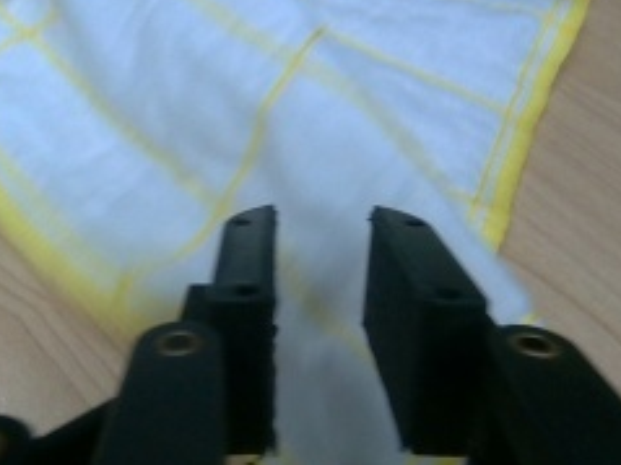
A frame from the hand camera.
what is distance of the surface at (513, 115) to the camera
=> Roughly 20.1 cm.
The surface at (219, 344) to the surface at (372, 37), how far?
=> The distance is about 16.4 cm.
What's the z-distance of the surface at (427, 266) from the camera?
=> Looks like 8.5 cm.
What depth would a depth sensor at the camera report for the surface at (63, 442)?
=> Roughly 6.3 cm.
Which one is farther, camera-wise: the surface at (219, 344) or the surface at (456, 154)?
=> The surface at (456, 154) is more distant.
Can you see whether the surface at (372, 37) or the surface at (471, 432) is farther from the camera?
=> The surface at (372, 37).
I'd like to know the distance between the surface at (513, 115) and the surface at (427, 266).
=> Estimated: 13.6 cm.
